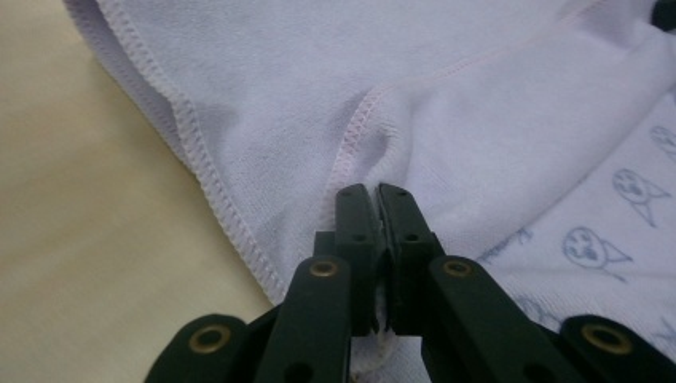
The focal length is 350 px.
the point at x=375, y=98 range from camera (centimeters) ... 14.8
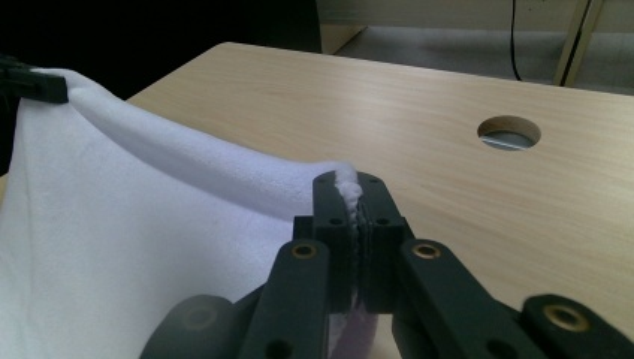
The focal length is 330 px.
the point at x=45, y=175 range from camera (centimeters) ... 26.7
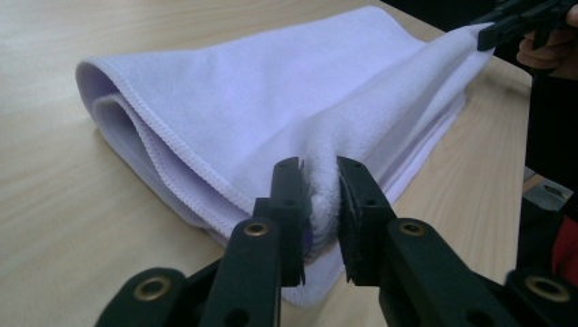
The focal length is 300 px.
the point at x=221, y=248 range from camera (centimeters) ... 15.7
